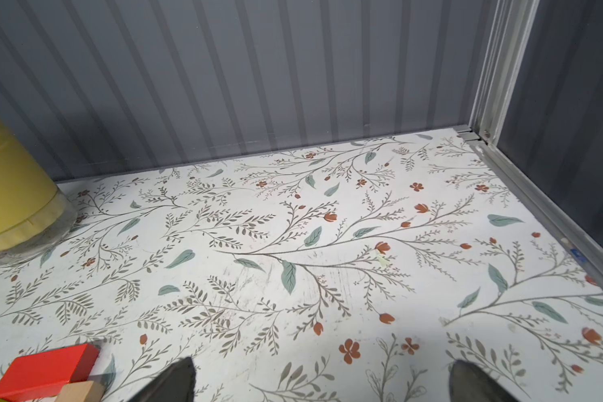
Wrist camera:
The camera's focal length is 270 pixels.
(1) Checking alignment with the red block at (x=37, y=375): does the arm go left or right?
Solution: left
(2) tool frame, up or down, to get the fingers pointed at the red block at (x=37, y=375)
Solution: down
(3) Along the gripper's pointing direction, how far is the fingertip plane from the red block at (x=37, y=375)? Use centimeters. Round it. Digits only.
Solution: 7
